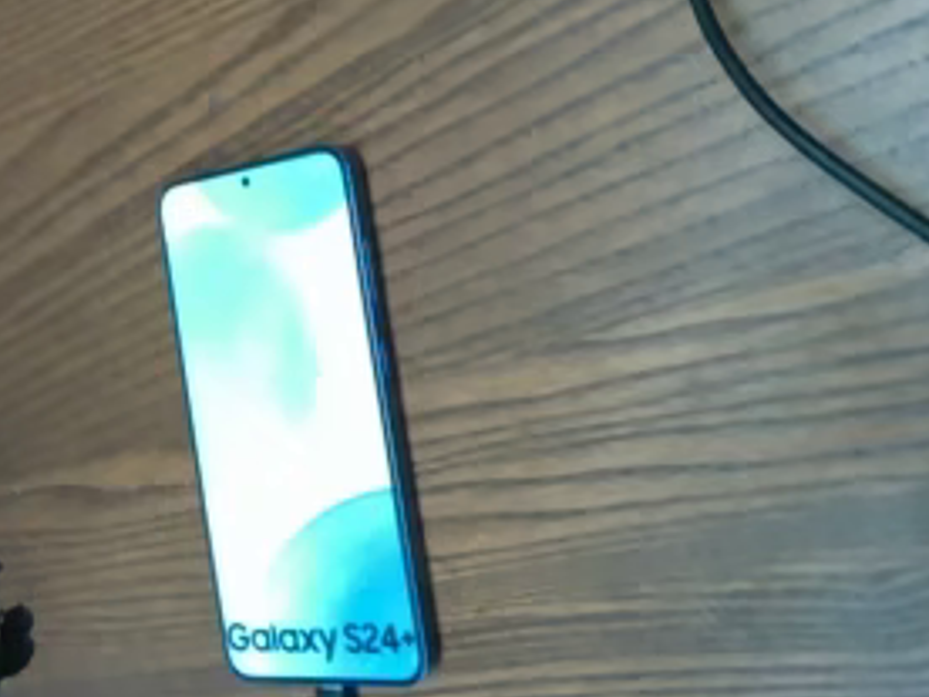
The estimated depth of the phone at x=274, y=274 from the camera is 33.1 centimeters.
